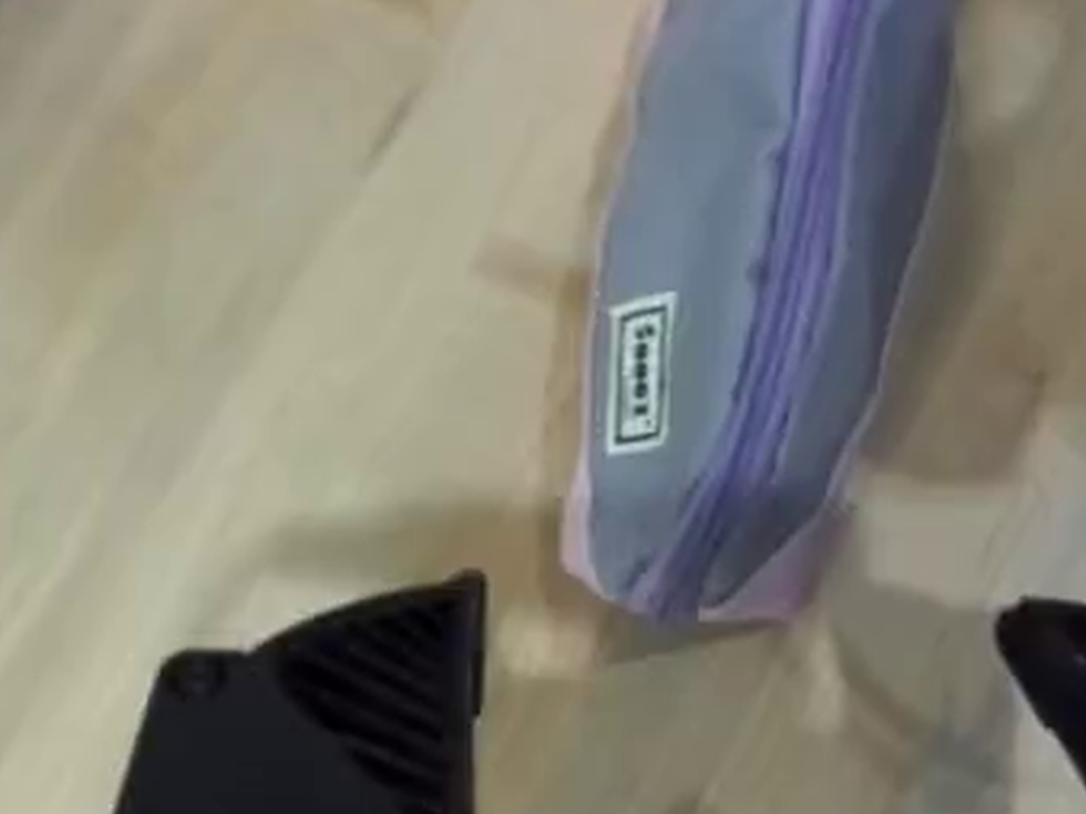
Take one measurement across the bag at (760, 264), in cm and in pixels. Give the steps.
Actual size: about 7.7 cm
Edge pixels: (605, 227), (895, 297)
Size in the image = sqrt((895 - 605)^2 + (297 - 227)^2) = 298 px
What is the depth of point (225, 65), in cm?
37.5
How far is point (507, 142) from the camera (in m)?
0.366
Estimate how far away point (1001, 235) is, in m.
0.353
